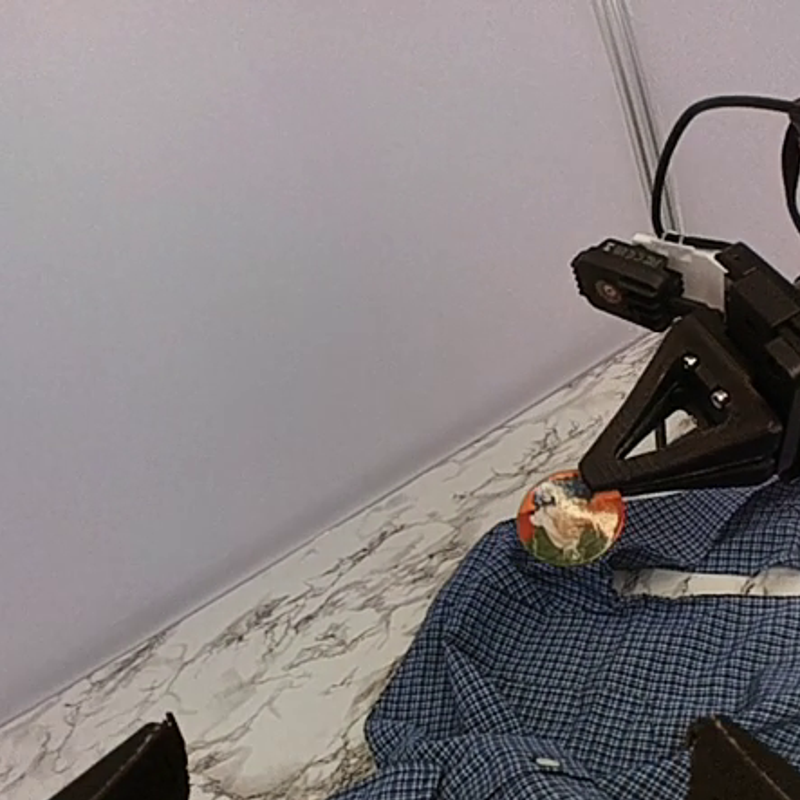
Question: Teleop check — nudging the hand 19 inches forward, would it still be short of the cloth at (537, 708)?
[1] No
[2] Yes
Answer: [1]

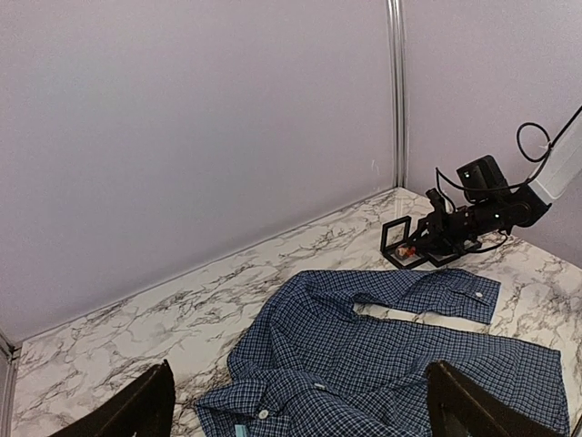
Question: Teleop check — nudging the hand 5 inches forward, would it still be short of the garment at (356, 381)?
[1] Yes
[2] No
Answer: [1]

